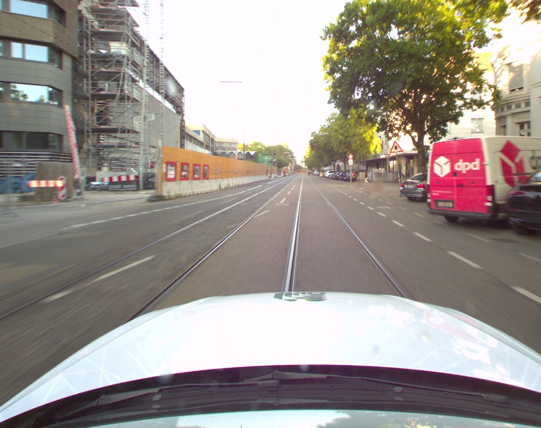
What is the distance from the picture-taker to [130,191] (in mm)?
23390

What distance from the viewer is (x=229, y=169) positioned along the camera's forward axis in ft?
105

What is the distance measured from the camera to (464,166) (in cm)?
810

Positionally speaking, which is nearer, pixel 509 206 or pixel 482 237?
pixel 509 206

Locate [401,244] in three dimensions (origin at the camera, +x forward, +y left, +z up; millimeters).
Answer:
(6439, -2697, -609)

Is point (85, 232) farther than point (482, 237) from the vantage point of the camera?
Yes

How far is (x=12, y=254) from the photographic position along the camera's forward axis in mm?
6673

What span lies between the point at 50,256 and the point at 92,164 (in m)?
28.8

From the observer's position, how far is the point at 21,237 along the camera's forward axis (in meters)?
8.46

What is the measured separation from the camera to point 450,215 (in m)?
8.80

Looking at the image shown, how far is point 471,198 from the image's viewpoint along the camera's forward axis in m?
8.05

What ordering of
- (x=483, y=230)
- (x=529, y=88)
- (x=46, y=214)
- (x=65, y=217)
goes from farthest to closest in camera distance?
1. (x=529, y=88)
2. (x=46, y=214)
3. (x=65, y=217)
4. (x=483, y=230)

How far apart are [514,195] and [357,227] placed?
364 centimetres

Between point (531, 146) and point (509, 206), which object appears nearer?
point (509, 206)

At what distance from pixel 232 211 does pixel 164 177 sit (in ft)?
26.4

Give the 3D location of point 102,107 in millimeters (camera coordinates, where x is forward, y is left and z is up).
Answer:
(28150, 14642, 9321)

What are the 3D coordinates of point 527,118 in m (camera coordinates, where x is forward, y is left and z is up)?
(15.97, -14.24, 5.17)

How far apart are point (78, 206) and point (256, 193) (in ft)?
33.1

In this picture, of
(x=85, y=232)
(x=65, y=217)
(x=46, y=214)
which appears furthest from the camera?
(x=46, y=214)

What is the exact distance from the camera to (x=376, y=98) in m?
15.8

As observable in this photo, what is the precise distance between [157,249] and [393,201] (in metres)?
12.3

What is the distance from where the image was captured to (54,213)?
12983 millimetres

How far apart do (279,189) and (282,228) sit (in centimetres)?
1712
